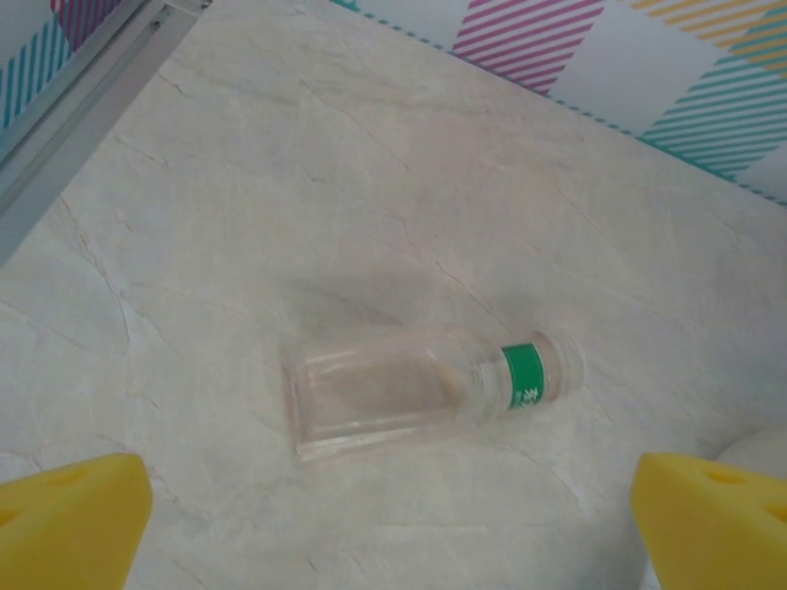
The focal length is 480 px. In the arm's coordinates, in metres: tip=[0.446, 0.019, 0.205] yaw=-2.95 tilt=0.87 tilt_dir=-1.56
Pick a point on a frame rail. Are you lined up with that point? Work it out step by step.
Frame rail: pixel (74, 98)
Going straight down, the gripper lands at: (318, 491)
Offset right in the image ≈ -0.184 m
Offset up in the image ≈ 0.259 m
Image right, in the arm's axes = (cos(yaw), sin(yaw)) = (cos(-2.95), sin(-2.95)) = (-0.982, -0.190)
Image up, in the arm's axes = (-sin(yaw), cos(yaw)) = (0.190, -0.982)
Move = offset right × image right + offset up × image up = -0.184 × (-0.982, -0.190) + 0.259 × (0.190, -0.982) = (0.230, -0.219) m
New position = tip + move = (0.446, 0.019) + (0.230, -0.219) = (0.676, -0.200) m
Distance to move = √(0.230² + (-0.219)²) = 0.318 m
Lined up (within 0.02 m)? 0.318 ≥ 0.02, so no
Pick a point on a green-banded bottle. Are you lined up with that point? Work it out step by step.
Green-banded bottle: pixel (418, 393)
Going straight down, the gripper lands at: (318, 491)
Offset right in the image ≈ 0.056 m
Offset up in the image ≈ 0.053 m
Image right, in the arm's axes = (cos(yaw), sin(yaw)) = (cos(-2.95), sin(-2.95)) = (-0.982, -0.190)
Image up, in the arm's axes = (-sin(yaw), cos(yaw)) = (0.190, -0.982)
Move = offset right × image right + offset up × image up = 0.056 × (-0.982, -0.190) + 0.053 × (0.190, -0.982) = (-0.045, -0.063) m
New position = tip + move = (0.446, 0.019) + (-0.045, -0.063) = (0.401, -0.044) m
Distance to move = √((-0.045)² + (-0.063)²) = 0.077 m
Lined up (within 0.02 m)? 0.077 ≥ 0.02, so no
